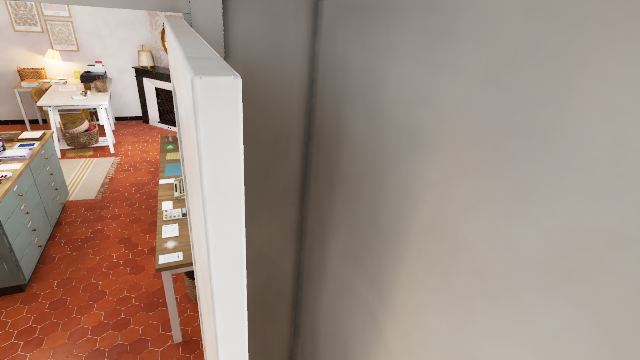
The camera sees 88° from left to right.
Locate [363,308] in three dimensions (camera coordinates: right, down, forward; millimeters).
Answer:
(103, 305, 794)

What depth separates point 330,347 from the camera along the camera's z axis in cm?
103.5

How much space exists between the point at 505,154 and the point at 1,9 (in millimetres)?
7309

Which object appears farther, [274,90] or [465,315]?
[274,90]

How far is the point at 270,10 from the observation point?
2.691ft

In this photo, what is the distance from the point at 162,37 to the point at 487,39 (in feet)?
21.475

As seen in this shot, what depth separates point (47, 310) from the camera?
8.565 ft

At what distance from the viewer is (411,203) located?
579 mm

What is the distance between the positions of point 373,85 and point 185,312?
2683 millimetres

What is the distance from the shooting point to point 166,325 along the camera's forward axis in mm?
2583

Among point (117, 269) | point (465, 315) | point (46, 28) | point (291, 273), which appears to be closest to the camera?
point (465, 315)

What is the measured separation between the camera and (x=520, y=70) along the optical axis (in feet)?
1.216

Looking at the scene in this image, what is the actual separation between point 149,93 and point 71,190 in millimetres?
2562

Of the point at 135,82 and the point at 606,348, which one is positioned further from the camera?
the point at 135,82

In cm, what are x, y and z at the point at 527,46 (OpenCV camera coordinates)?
(22.4, -14.4, 36.1)

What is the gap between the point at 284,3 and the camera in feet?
2.706

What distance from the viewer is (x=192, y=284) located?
2.684 metres

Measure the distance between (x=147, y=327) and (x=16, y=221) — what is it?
4.366 feet

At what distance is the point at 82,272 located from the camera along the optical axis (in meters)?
2.979

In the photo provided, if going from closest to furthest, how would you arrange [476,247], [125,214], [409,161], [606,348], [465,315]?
1. [606,348]
2. [476,247]
3. [465,315]
4. [409,161]
5. [125,214]

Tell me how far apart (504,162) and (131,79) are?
701.5 centimetres

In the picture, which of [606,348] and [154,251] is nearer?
[606,348]

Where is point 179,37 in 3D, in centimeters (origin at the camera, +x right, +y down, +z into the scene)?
(-17.0, -17.2, 40.4)
